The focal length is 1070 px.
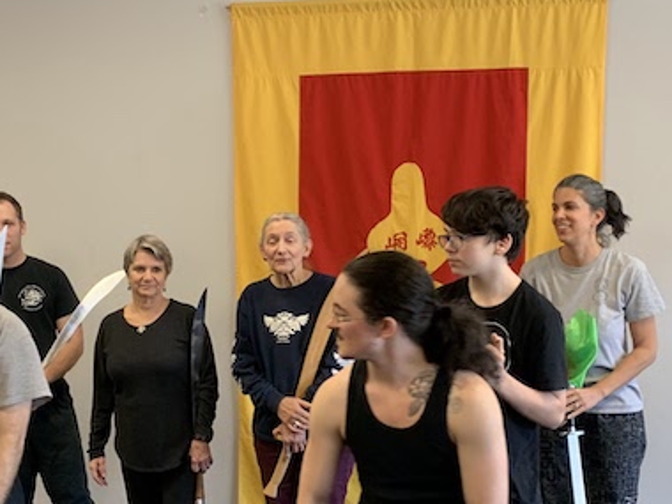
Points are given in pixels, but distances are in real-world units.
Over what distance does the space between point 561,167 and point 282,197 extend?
1.08 meters

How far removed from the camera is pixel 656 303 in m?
3.43

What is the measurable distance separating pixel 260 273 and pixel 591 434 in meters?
1.49

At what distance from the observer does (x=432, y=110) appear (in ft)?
13.7

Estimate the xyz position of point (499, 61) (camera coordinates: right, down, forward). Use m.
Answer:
(0.59, -0.69, 4.10)

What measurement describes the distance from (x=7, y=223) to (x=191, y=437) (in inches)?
42.2

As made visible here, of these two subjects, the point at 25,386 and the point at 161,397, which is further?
the point at 161,397

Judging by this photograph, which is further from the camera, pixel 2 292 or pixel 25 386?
pixel 2 292

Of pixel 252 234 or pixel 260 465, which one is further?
pixel 252 234

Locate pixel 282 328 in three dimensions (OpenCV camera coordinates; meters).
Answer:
(-0.18, 0.25, 3.50)

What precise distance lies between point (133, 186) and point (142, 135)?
0.21 m

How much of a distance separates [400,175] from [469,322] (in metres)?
2.29

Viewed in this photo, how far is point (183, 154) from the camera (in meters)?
4.46

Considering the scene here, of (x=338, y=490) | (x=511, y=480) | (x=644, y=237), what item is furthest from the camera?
(x=644, y=237)

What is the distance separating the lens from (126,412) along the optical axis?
356cm

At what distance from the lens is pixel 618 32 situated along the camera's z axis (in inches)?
159

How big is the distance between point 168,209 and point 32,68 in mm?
871

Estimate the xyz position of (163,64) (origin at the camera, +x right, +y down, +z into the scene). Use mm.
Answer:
(-714, -764, 4476)

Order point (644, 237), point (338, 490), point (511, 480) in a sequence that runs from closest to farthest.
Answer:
point (511, 480) < point (338, 490) < point (644, 237)

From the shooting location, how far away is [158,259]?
3564 mm

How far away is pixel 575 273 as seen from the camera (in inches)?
137

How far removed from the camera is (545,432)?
3.37m

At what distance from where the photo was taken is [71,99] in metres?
4.58
